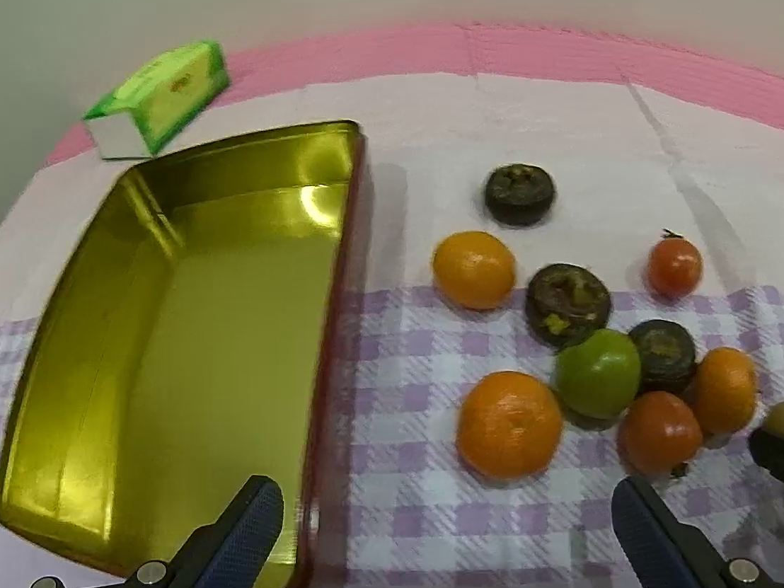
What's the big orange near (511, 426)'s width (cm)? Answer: 3.8 centimeters
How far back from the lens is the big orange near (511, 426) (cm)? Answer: 15.1 centimeters
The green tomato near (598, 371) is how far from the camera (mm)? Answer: 161 millimeters
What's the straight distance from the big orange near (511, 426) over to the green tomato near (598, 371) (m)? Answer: 0.041 meters
